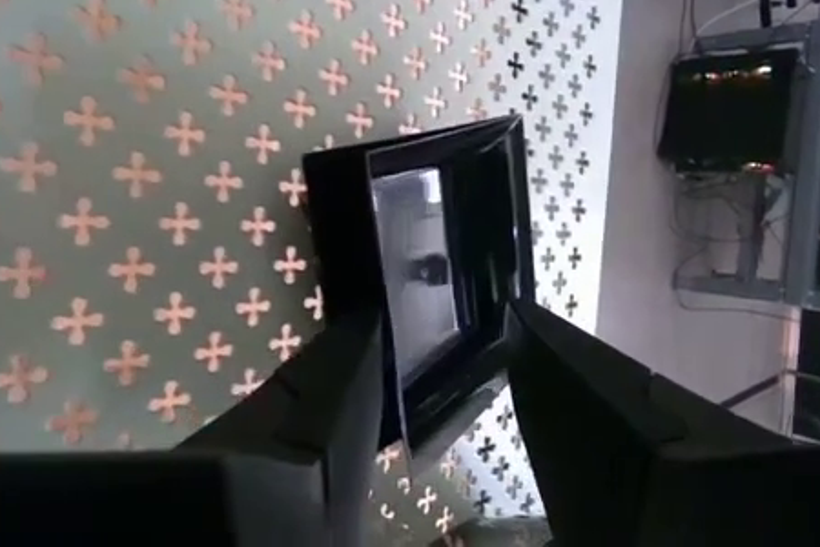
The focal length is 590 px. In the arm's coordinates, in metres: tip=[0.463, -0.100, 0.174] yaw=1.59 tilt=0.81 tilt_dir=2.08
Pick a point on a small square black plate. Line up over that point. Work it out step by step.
Small square black plate: at (430, 258)
Spot straight below the gripper: (347, 301)
Error right in the image: about 0.023 m
Error up in the image: about 0.009 m
Image right, in the arm's axes = (cos(yaw), sin(yaw)) = (cos(1.59), sin(1.59)) = (-0.019, 1.000)
Image up, in the arm's axes = (-sin(yaw), cos(yaw)) = (-1.000, -0.019)
Move = error right * image right + error up * image up = 0.023 * (-0.019, 1.000) + 0.009 * (-1.000, -0.019) = (-0.009, 0.023) m
Goal = tip + move = (0.463, -0.100) + (-0.009, 0.023) = (0.454, -0.077) m
Distance to move = sqrt((-0.009)^2 + 0.023^2) = 0.025 m
Lined up to begin with (within 0.02 m)? 0.025 >= 0.02, so no
